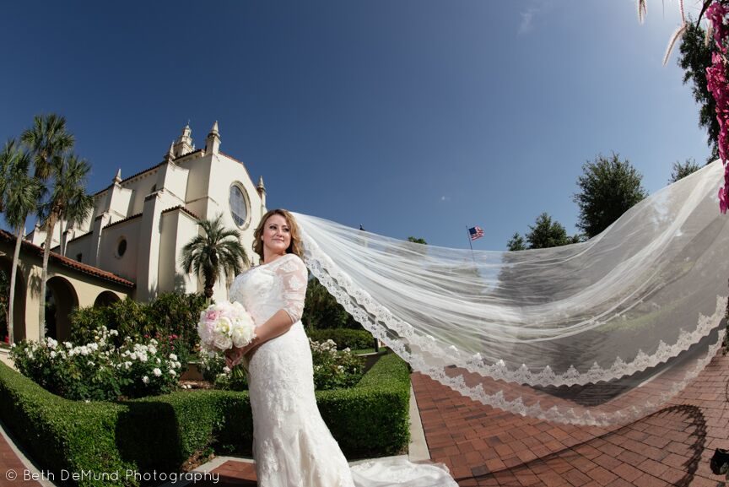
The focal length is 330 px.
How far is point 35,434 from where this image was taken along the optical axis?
351cm

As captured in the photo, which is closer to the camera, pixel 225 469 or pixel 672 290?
pixel 672 290

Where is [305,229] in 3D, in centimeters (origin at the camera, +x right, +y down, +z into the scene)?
(-54, -13, 307)

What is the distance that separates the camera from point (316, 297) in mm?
31953

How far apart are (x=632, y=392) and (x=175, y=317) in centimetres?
1931

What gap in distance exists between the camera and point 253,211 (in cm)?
3123

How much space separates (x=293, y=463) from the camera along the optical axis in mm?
2062

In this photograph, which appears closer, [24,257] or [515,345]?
[515,345]

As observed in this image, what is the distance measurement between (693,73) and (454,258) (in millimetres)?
16152

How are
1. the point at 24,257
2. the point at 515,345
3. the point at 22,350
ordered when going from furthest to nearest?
the point at 24,257 → the point at 22,350 → the point at 515,345

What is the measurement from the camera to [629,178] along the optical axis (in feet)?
49.1

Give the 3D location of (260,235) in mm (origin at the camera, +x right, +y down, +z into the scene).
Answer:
(-852, -62, 2703)

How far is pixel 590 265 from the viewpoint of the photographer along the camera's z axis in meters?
2.94

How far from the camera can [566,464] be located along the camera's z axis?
3.21m

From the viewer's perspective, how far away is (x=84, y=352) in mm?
5602

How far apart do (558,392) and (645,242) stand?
142cm

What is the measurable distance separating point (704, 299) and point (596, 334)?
2.41 feet

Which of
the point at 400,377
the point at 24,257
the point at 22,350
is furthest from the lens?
the point at 24,257

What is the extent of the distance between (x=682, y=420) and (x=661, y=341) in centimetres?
142

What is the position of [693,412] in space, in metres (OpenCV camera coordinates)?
(3.16, 1.62, 3.18)

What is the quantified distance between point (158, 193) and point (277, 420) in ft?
85.5

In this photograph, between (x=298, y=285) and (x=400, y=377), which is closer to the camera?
(x=298, y=285)

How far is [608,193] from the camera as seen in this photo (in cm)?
1509
